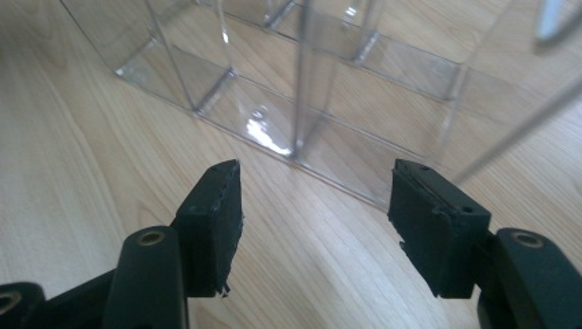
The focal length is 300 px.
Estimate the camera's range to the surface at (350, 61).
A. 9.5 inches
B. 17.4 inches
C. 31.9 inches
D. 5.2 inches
A
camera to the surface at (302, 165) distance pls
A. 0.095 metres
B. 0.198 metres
B
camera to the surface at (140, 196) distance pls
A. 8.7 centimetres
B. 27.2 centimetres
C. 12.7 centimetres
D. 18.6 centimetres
D
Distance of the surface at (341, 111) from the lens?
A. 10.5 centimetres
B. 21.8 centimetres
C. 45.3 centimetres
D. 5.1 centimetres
B
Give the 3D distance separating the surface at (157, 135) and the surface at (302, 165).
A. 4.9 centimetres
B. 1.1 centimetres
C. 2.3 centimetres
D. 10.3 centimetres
D
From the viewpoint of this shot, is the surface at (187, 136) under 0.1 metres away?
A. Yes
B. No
B
